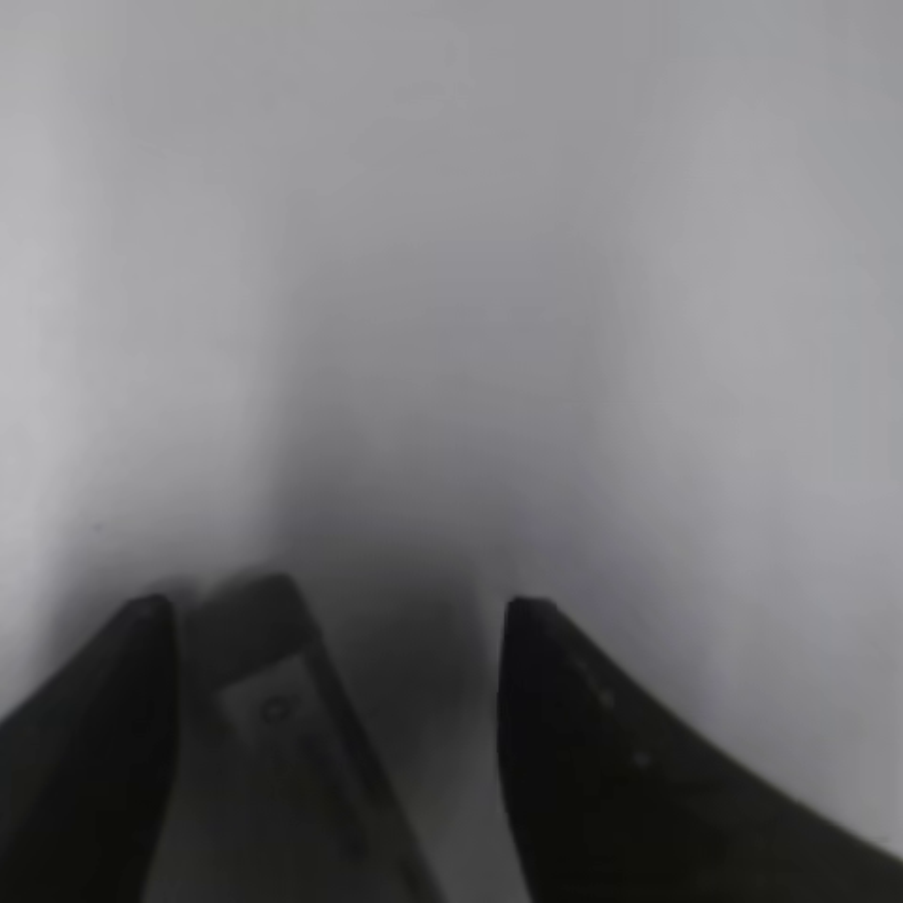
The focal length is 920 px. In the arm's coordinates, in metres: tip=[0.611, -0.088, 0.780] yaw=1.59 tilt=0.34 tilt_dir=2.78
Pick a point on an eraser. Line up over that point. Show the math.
Eraser: at (281, 702)
Where the gripper would land: (337, 691)
Gap right in the picture: about -0.007 m
Gap up in the picture: about -0.002 m
Picture right, in the arm's axes = (cos(yaw), sin(yaw)) = (cos(1.59), sin(1.59)) = (-0.019, 1.000)
Picture up, in the arm's axes = (-sin(yaw), cos(yaw)) = (-1.000, -0.019)
Move = gap right * picture right + gap up * picture up = -0.007 * (-0.019, 1.000) + (-0.002) * (-1.000, -0.019) = (0.002, -0.007) m
New position = tip + move = (0.611, -0.088) + (0.002, -0.007) = (0.613, -0.095) m
Distance to move = sqrt(0.002^2 + (-0.007)^2) = 0.007 m
Lined up to begin with (within 0.02 m)? 0.007 < 0.02, so yes
